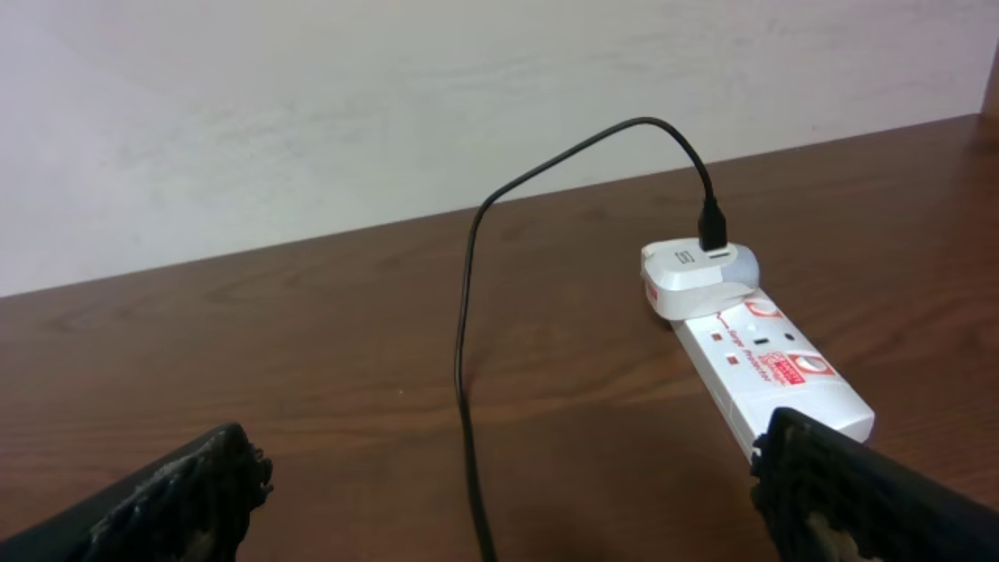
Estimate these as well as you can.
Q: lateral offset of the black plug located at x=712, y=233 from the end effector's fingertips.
6 in right
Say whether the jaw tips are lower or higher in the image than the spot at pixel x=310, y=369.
lower
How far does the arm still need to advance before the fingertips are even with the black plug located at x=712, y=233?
approx. 9 in
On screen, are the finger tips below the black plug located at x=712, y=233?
yes
